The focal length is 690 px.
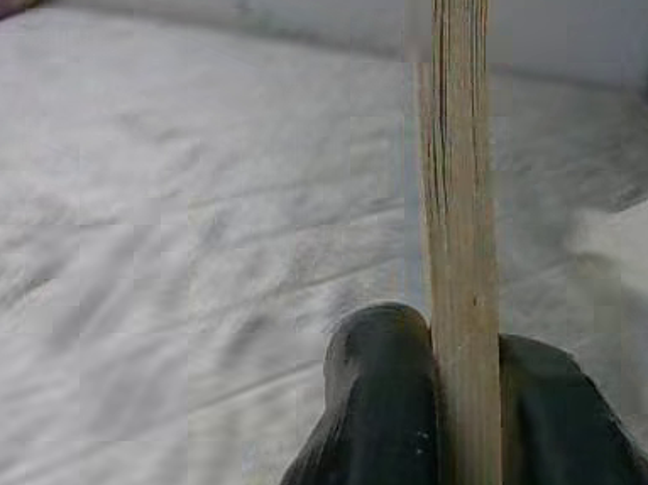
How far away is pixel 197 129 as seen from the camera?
100.1cm

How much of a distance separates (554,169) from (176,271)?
1.951 feet

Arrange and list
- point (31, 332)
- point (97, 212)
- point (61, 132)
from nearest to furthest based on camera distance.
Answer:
point (31, 332) < point (97, 212) < point (61, 132)

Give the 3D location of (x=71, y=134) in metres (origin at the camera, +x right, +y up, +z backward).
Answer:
(-0.323, 0.137, -0.952)

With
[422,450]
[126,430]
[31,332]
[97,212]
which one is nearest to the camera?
[422,450]

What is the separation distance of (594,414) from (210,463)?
0.446 m

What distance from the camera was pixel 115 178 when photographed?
0.850m

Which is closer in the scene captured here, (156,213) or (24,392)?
(24,392)

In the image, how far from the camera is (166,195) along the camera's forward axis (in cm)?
82.5

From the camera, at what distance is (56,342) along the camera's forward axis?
0.582 metres

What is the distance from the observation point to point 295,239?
76.0 centimetres

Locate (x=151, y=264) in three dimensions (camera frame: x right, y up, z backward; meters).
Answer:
(-0.166, -0.023, -0.693)

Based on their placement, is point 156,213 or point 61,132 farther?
point 61,132

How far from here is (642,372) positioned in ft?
1.824

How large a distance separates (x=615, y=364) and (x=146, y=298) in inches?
17.22

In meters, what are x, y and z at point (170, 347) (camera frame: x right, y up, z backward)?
(-0.127, -0.088, -0.586)

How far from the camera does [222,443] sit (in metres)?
0.495

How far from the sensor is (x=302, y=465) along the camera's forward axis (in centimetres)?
7.2

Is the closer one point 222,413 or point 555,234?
point 222,413

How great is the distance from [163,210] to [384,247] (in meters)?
0.248

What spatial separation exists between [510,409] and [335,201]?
776mm

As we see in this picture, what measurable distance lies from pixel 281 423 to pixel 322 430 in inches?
18.10

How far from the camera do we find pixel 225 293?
2.164 feet
